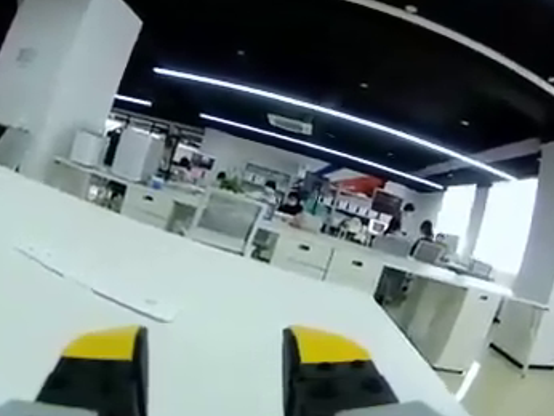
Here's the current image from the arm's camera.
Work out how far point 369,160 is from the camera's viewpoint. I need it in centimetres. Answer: 484
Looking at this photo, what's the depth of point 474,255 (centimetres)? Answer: 476
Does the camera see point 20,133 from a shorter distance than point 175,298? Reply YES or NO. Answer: NO
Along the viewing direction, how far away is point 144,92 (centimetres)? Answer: 514
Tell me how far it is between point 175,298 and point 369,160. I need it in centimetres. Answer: 465
